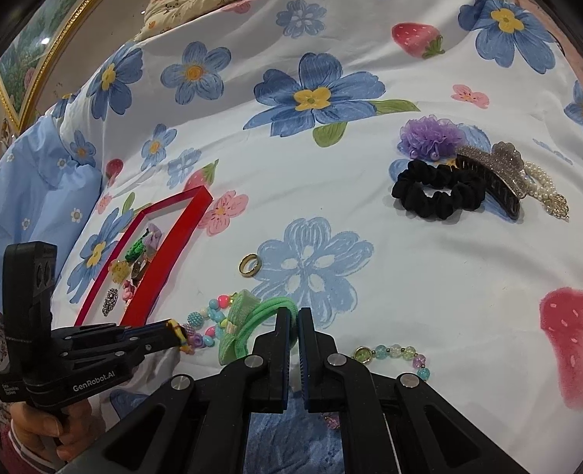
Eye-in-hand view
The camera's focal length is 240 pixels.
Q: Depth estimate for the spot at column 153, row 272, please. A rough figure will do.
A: 25 centimeters
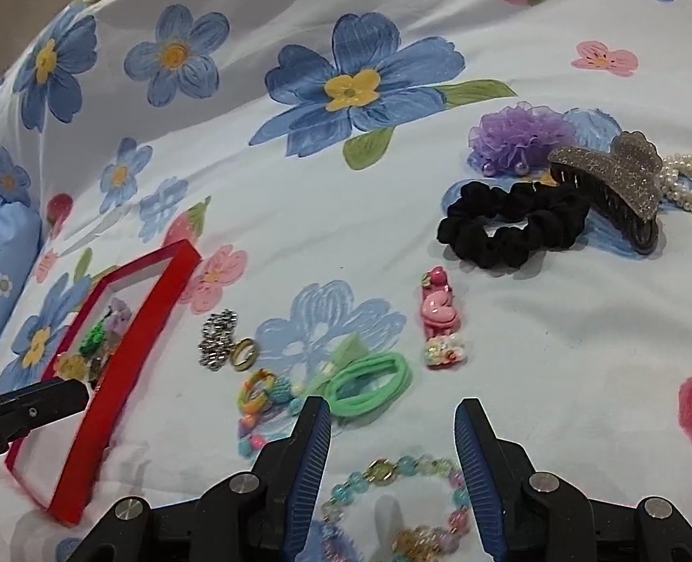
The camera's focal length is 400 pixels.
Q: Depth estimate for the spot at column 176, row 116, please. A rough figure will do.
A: 56 centimeters
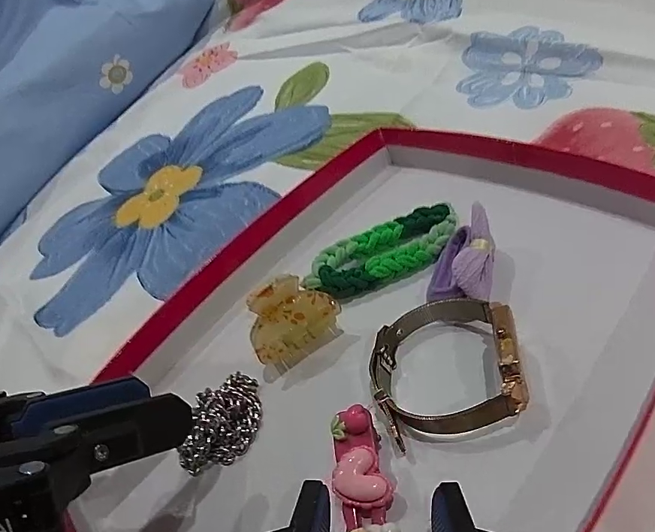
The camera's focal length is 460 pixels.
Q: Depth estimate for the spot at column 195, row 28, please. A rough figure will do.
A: 59 centimeters
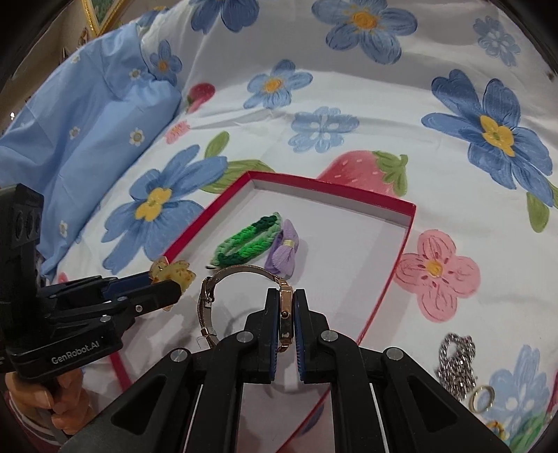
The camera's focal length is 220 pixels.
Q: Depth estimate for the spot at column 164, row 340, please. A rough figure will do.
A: 18 centimeters
